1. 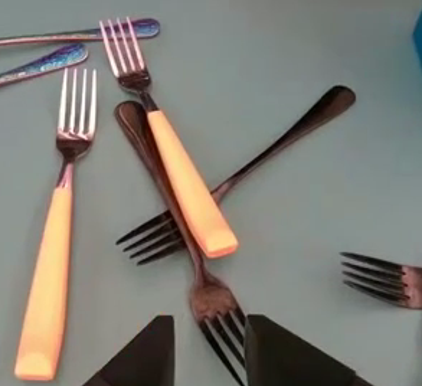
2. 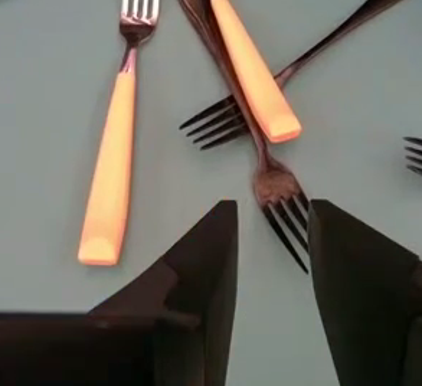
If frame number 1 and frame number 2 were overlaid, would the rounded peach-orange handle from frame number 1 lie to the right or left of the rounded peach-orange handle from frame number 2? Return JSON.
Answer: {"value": "left"}
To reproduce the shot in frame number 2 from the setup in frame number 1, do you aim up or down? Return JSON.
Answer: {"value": "down"}
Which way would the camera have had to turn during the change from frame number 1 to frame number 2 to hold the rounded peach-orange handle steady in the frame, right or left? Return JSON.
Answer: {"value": "right"}
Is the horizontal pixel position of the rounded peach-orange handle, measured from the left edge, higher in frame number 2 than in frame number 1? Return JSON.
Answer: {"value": "yes"}
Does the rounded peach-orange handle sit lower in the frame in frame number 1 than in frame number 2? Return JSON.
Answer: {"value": "yes"}
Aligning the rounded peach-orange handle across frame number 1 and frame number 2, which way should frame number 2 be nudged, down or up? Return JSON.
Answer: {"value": "down"}
